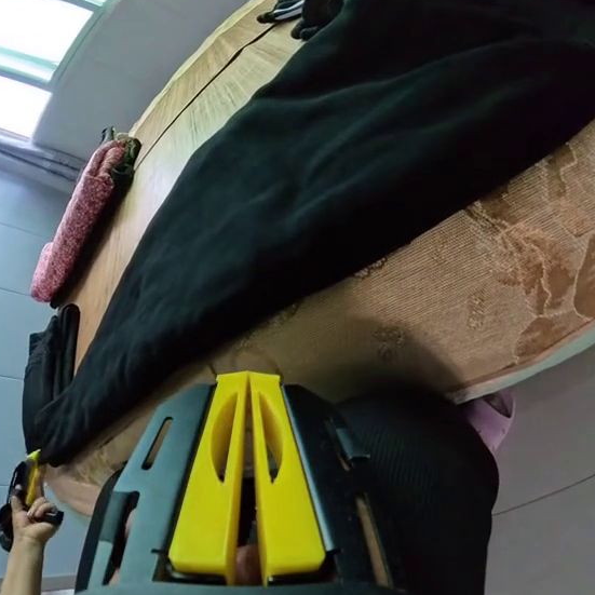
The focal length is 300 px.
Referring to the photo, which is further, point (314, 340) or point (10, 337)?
point (10, 337)

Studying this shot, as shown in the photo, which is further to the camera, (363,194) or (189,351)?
(189,351)

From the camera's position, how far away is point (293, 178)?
0.196 meters

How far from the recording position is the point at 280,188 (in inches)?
7.83

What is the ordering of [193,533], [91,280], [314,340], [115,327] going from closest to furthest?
[193,533] → [314,340] → [115,327] → [91,280]

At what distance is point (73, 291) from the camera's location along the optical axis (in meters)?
0.816

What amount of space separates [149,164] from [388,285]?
71.2 cm

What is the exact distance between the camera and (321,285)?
0.619 ft

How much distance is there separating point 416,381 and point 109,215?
87.0cm

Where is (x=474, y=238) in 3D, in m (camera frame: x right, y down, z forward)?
(0.101, -0.039, 0.164)

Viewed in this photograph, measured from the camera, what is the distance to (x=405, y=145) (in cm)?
14.5

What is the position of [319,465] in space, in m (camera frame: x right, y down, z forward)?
(0.007, 0.044, 0.072)

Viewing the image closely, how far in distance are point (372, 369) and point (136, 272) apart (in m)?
0.281

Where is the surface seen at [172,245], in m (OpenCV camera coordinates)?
(-0.115, -0.053, 0.274)

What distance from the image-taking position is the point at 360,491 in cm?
6.5

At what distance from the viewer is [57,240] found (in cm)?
76.4

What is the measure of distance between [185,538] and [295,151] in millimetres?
222

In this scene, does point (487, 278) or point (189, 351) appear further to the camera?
point (189, 351)

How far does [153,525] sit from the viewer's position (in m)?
0.049

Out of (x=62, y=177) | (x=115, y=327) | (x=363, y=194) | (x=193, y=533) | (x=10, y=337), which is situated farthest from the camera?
(x=62, y=177)

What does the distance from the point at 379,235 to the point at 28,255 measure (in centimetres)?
214.8

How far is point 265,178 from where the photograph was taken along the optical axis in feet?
0.705

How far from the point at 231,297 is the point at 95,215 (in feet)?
2.581
